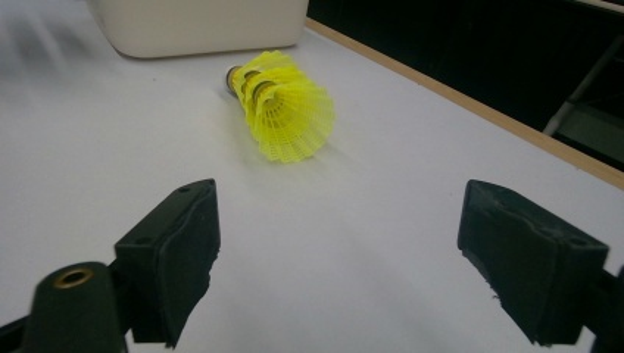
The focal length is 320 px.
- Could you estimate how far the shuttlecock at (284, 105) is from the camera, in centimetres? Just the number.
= 25.3
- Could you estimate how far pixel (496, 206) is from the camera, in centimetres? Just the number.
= 8.1
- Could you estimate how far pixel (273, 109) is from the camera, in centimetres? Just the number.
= 25.0
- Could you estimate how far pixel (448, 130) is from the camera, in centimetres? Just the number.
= 33.9
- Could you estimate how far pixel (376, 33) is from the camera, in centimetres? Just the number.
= 147.5
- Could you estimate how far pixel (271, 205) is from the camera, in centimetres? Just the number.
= 21.5
